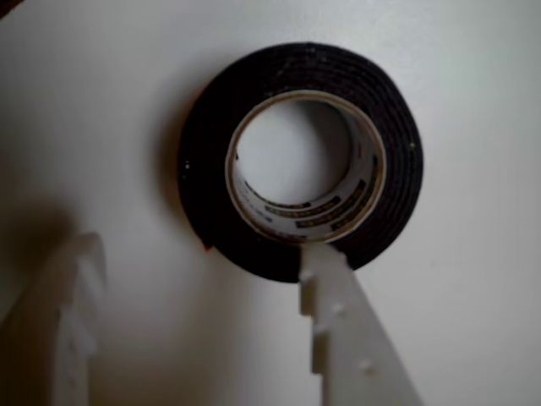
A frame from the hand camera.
Less than 9 cm from the camera: is that where the point at (456, 40) is?
Answer:
No
Less than 30 cm from the camera: is that where the point at (415, 51) is?
Answer:
Yes
Less than 5.8 cm from the camera: is that where the point at (112, 38) is?
Answer:
No
Less than 30 cm from the camera: is that where the point at (124, 13) is?
Answer:
Yes
Less than 8.9 cm from the camera: is that where the point at (260, 23) is?
Answer:
No
